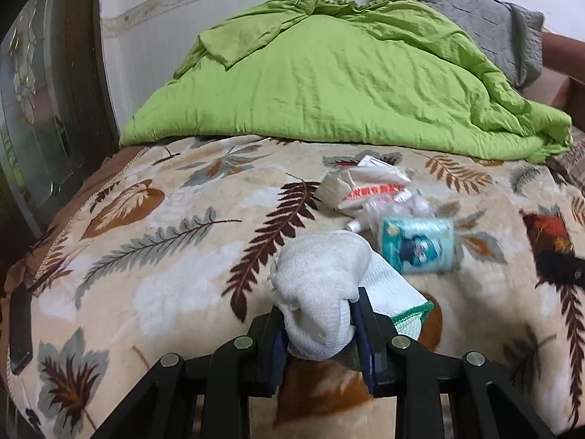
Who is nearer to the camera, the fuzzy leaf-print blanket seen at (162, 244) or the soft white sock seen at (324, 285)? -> the soft white sock
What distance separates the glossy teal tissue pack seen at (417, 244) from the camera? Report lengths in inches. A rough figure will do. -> 9 inches
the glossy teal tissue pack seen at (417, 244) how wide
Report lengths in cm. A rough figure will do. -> 6 centimeters
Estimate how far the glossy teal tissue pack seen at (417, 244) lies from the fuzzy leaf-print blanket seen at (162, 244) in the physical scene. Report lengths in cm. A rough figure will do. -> 29 centimeters
